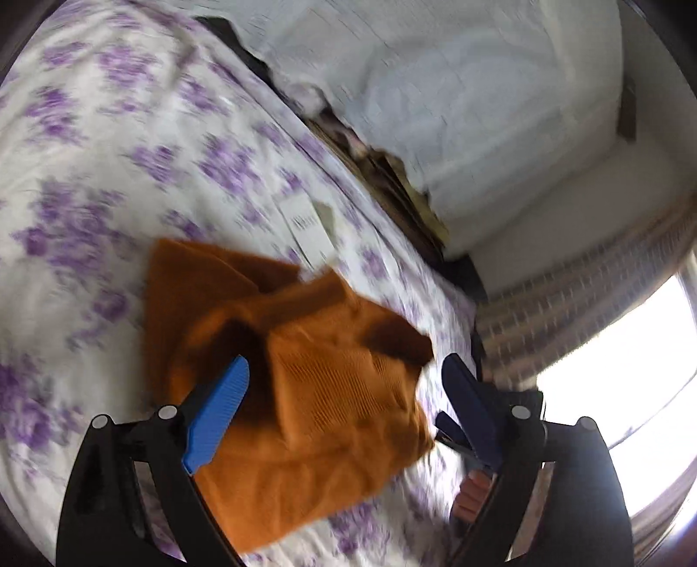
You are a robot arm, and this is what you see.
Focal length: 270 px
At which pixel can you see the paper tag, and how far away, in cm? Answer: x=309, y=227, 29.9cm
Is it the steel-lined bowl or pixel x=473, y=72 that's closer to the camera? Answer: This photo doesn't show any steel-lined bowl.
